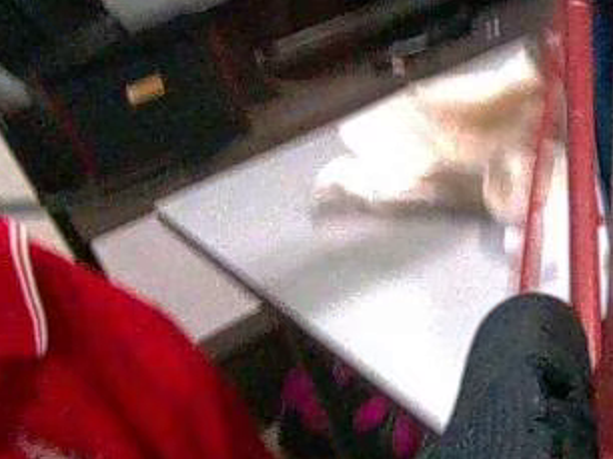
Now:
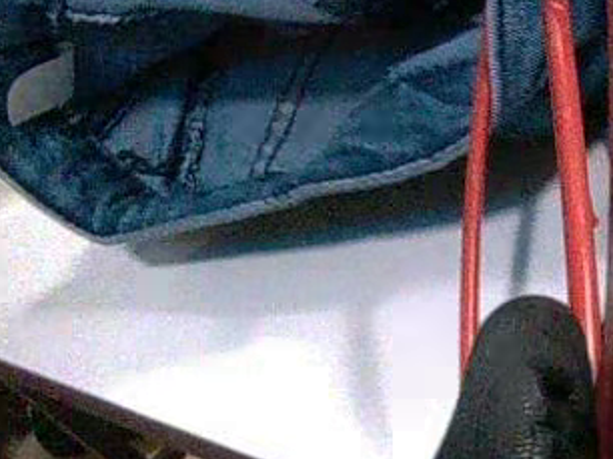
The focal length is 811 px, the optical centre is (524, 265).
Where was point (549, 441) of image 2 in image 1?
on the gripper
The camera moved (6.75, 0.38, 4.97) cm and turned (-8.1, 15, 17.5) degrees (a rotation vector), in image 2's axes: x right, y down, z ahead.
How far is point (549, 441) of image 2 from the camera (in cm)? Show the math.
In image 1: it moves with the camera, so can't triangulate
Estimated depth ~ 6.3 cm
